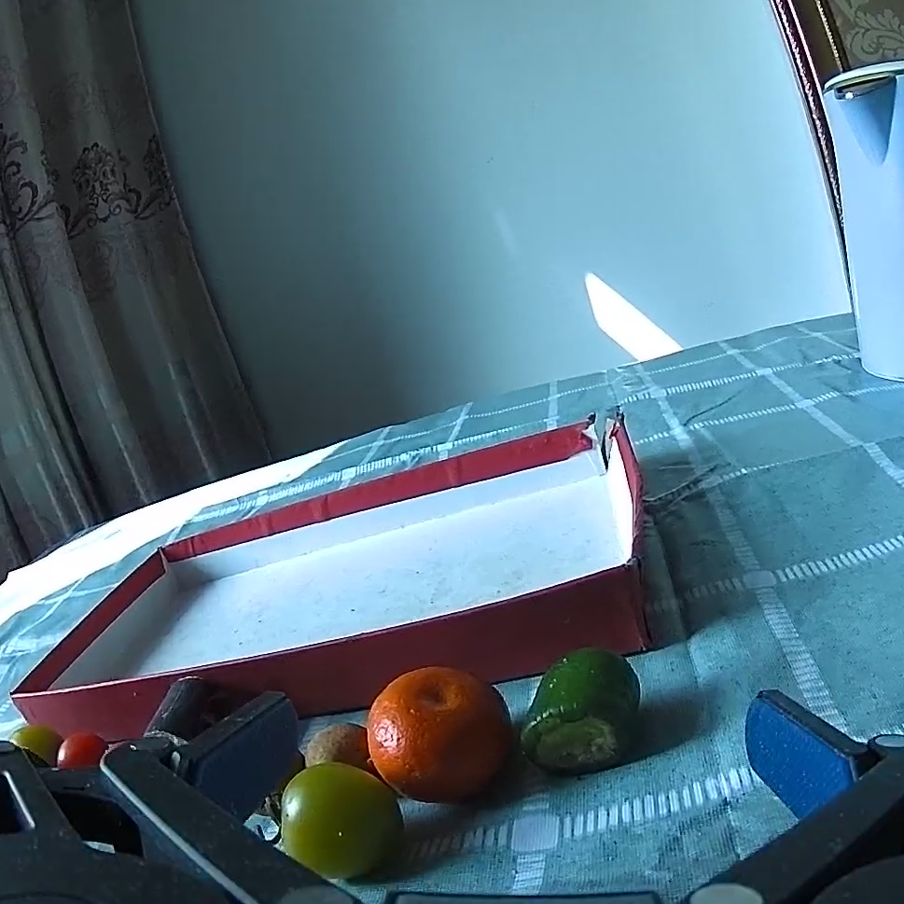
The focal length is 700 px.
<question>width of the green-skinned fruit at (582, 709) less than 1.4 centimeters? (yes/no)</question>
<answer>No</answer>
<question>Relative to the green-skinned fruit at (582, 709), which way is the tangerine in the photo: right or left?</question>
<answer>left</answer>
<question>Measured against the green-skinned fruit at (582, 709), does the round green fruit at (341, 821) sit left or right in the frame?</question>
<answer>left</answer>
